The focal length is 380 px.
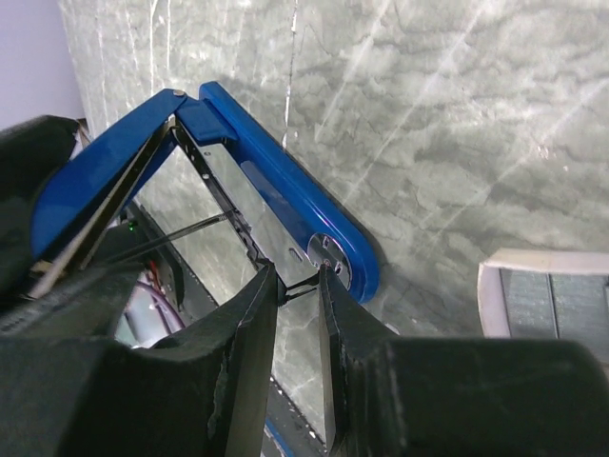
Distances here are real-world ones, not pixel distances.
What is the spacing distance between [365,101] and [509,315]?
0.276ft

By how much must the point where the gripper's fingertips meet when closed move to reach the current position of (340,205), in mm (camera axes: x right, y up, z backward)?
(18, 28, -14)

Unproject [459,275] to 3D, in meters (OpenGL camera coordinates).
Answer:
(0.050, -0.016, -0.125)

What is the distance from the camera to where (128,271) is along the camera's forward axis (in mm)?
115

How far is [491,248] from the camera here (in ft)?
0.372

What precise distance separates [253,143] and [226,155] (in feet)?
0.058

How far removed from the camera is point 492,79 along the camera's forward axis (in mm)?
99

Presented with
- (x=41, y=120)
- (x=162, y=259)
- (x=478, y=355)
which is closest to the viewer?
(x=478, y=355)

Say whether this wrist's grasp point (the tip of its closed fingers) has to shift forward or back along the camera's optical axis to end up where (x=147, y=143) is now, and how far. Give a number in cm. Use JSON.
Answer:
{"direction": "forward", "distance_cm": 3.2}

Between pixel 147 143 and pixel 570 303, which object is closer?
pixel 570 303

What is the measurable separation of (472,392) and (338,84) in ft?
0.426

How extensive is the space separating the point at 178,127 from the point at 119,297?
11.0 cm

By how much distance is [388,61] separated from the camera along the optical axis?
0.399ft

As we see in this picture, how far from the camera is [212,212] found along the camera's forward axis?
11.02 inches

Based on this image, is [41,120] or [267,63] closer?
[41,120]

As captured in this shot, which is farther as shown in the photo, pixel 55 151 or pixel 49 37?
pixel 49 37

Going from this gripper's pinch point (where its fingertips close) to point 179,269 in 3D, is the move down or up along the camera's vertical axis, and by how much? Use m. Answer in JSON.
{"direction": "down", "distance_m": 0.026}

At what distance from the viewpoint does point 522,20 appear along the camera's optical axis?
89 millimetres

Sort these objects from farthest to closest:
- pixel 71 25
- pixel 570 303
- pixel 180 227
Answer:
pixel 71 25
pixel 180 227
pixel 570 303

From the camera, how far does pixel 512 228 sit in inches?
4.19

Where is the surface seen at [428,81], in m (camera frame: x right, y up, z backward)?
(0.036, 0.044, -0.113)

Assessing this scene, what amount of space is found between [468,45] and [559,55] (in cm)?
2.3

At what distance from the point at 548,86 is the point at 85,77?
557 millimetres

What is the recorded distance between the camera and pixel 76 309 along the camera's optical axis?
0.108 meters

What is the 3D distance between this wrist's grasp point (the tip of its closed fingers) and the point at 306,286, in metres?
0.009

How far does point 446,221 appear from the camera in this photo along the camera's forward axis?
123 millimetres

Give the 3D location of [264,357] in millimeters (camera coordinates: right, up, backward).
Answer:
(-15, -42, -120)
